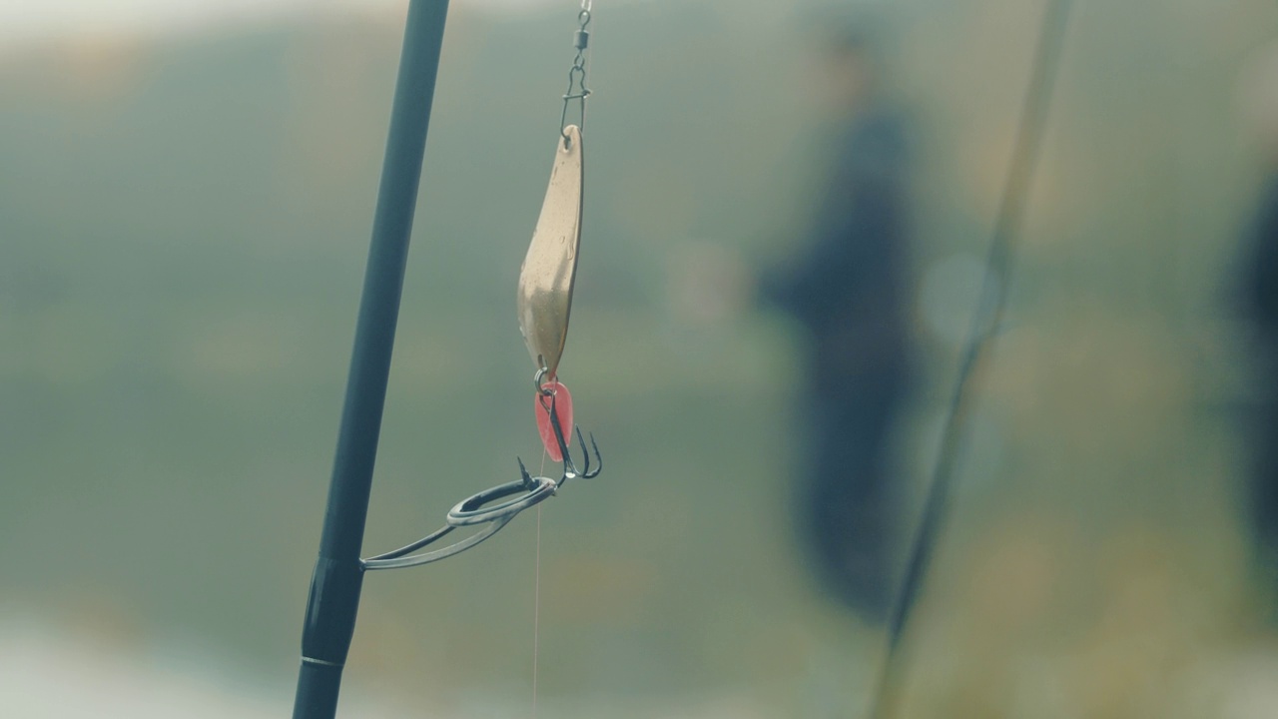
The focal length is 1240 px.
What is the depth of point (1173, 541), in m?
0.385
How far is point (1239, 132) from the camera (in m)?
0.384
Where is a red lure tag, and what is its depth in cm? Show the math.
Pixel: (560, 412)
Edge pixels: (552, 382), (556, 460)
Size in pixels = √((556 - 552)² + (460 - 382)²) = 78 px
Actual size ≈ 1.7 cm
Distance from the camera = focal length × actual size / size in pixels = 1240 × 1.7 / 78 = 27.0 cm
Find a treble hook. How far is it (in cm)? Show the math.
Pixel: (567, 454)
Edge pixels: (538, 373), (591, 477)
Size in pixels = √((591 - 538)² + (477 - 373)²) = 117 px
Actual size ≈ 2.5 cm
Distance from the camera = focal length × actual size / size in pixels = 1240 × 2.5 / 117 = 26.5 cm
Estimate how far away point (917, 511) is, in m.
0.400
